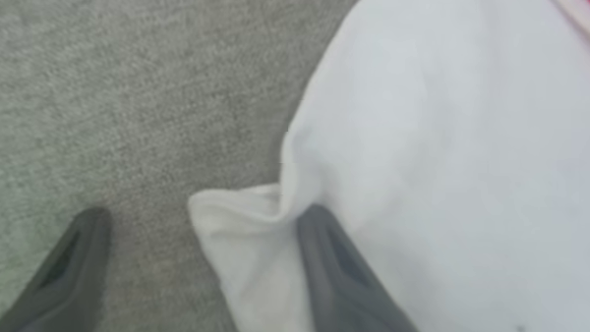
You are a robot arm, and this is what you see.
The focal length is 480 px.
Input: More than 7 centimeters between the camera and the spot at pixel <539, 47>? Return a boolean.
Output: True
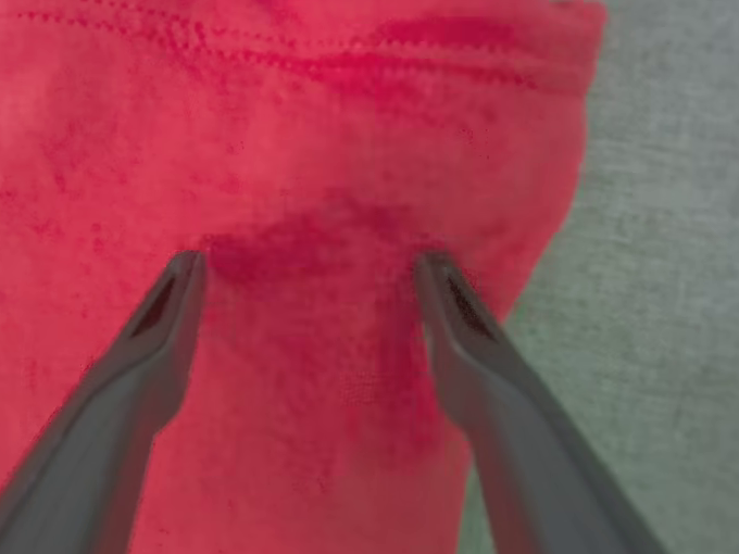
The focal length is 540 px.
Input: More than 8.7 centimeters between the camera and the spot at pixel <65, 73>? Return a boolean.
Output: True
